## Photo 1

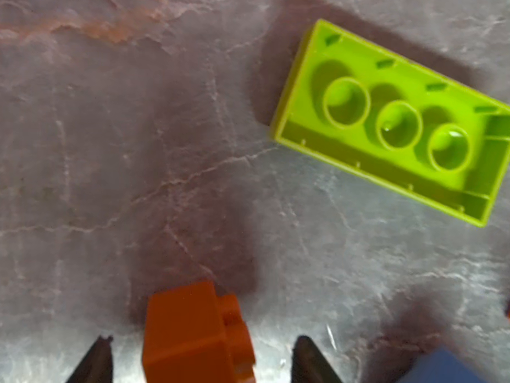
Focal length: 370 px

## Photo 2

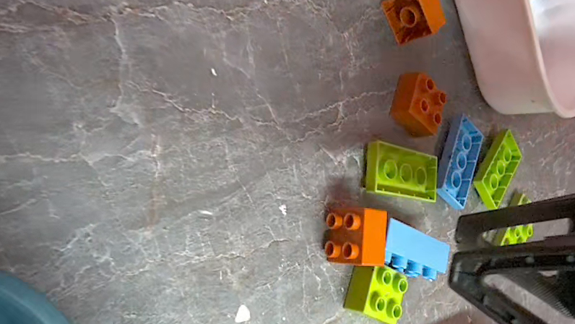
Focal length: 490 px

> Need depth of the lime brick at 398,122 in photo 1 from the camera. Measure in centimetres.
10.7
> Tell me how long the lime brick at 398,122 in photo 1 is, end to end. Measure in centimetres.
6.6
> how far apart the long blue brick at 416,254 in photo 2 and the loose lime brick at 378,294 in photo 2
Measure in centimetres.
3.5
